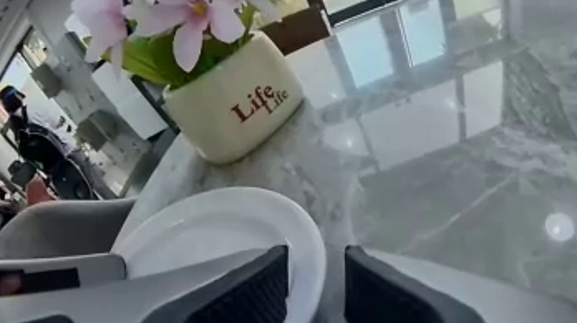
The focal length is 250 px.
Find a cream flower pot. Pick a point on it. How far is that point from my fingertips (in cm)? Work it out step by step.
Where the fingertips would meet: at (304, 244), depth ~ 10.7 cm
Cream flower pot: at (229, 108), depth ~ 19.1 cm
Forward = object depth - fingertip depth = 19.1 - 10.7 = 8.4 cm
Right of the fingertips ~ -6.4 cm
Down from the fingertips ~ -6.8 cm
Distance = sqrt(forward**2 + right**2 + down**2) = sqrt(8.4**2 + (-6.4)**2 + (-6.8)**2) = 12.6 cm
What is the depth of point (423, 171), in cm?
13.3
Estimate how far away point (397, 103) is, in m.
0.187
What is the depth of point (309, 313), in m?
0.091
